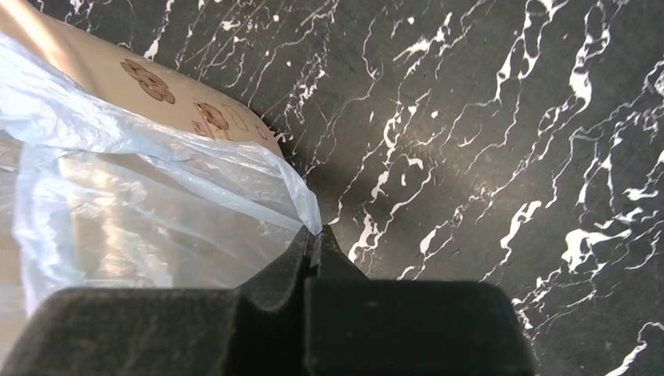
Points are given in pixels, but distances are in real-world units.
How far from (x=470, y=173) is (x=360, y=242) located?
0.125 m

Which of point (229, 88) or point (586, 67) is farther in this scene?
point (229, 88)

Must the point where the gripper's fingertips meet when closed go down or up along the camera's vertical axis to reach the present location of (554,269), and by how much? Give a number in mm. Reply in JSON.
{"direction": "down", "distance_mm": 53}

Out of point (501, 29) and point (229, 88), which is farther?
point (229, 88)

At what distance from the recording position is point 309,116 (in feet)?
1.143

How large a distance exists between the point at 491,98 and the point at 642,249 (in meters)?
0.182

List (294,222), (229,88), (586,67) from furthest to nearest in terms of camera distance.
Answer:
(229,88) > (586,67) > (294,222)

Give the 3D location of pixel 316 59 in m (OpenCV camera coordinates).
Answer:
(-0.016, -0.133, 0.341)

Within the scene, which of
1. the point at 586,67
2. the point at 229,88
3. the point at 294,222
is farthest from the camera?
the point at 229,88

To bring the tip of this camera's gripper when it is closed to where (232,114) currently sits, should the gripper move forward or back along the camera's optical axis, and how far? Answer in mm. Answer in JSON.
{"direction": "forward", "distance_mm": 141}

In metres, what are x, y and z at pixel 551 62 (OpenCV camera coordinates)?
(0.190, -0.112, 0.292)

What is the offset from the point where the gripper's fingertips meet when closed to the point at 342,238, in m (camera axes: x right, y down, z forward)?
(0.018, 0.031, 0.202)

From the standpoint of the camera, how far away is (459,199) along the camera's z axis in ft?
1.050

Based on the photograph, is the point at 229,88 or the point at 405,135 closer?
the point at 405,135

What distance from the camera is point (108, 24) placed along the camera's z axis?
39.7 cm

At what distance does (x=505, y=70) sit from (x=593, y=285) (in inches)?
8.15

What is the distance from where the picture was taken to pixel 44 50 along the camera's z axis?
158 mm

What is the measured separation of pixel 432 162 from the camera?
0.323 m

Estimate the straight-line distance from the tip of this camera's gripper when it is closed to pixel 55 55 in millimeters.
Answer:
149

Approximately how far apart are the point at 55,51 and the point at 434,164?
284mm

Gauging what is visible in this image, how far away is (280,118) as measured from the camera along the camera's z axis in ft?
1.168

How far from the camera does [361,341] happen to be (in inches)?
1.18

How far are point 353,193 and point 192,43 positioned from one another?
0.244 meters

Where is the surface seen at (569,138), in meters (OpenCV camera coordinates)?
(0.207, -0.046, 0.293)

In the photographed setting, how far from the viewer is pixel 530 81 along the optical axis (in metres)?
0.297

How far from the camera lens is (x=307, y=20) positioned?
0.340 m

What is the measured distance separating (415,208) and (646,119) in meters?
0.202
